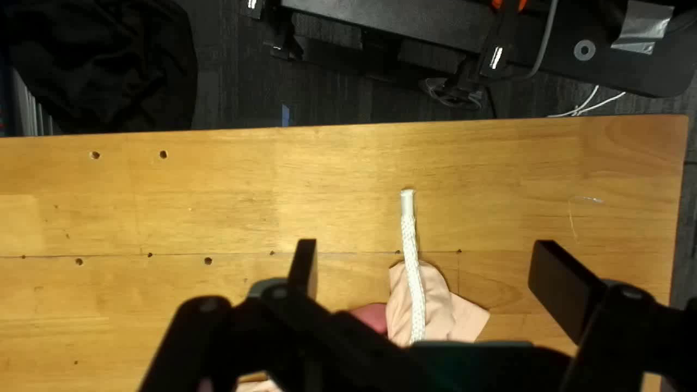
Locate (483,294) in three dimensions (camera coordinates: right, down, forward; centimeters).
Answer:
(15.1, 10.8, 45.1)

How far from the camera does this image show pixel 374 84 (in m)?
1.160

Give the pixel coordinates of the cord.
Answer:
(411, 267)

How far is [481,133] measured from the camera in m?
0.422

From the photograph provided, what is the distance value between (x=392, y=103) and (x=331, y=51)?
229 millimetres

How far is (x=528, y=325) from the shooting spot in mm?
453

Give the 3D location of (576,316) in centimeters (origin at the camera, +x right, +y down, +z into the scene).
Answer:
(7.3, 3.8, 13.0)

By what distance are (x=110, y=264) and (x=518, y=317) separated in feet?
1.581

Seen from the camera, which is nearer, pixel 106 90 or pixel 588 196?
pixel 588 196

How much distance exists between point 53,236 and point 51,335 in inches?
5.10

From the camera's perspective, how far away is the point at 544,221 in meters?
0.432

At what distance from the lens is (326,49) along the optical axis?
3.538ft

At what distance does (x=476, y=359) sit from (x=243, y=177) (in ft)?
1.289

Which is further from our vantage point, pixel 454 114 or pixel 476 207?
pixel 454 114

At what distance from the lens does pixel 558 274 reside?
14.0 cm

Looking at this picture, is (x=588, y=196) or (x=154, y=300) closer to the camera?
(x=588, y=196)

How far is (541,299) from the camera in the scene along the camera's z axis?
6.04 inches

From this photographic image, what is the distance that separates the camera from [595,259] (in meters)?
0.434
